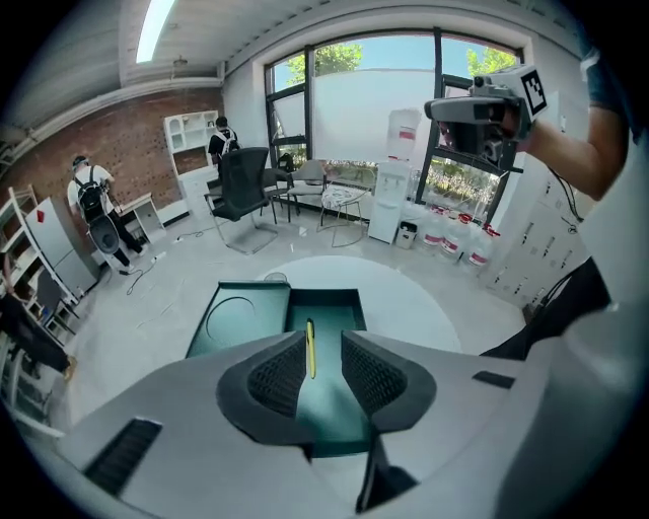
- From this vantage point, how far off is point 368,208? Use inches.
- ~80.5 in.
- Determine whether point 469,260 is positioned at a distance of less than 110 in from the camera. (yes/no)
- Yes.
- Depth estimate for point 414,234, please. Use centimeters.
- ~160.4 cm.
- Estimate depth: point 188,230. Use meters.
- ~2.109 m.
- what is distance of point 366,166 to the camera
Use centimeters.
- ~214.9 cm.
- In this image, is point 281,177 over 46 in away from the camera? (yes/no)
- Yes.
